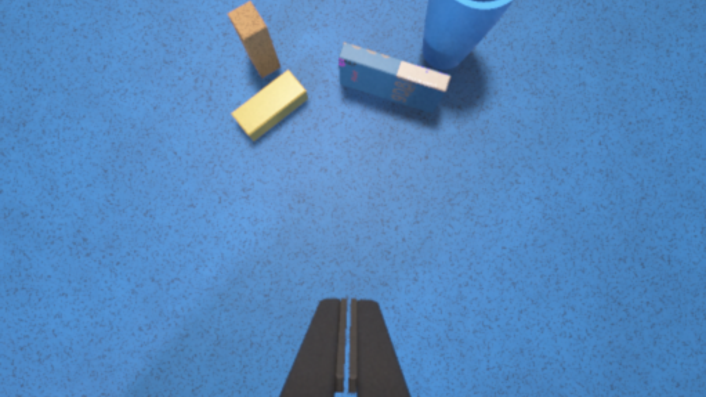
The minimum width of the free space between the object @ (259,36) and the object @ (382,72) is 5.7 centimeters.
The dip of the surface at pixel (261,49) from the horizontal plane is 90 deg.
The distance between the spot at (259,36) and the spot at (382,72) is 10.1 centimeters.
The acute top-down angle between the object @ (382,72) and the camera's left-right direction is 18 deg.
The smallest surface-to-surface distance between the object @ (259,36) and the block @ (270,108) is 1.5 centimeters.
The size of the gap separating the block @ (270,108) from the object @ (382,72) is 3.2 centimeters.
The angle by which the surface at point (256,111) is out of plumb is 90 deg.
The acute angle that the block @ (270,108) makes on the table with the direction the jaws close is 41 deg.
